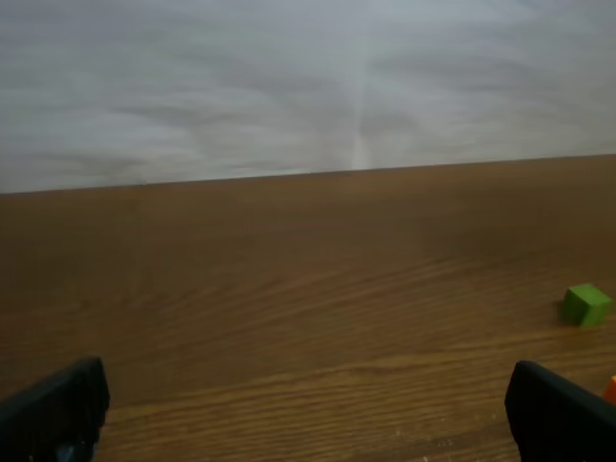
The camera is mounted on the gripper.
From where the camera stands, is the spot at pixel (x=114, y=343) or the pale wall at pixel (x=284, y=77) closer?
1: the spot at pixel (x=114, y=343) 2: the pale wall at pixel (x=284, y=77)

1

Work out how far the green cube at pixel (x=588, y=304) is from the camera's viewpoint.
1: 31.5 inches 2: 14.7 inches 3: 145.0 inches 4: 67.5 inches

2

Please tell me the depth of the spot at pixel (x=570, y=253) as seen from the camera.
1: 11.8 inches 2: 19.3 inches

2

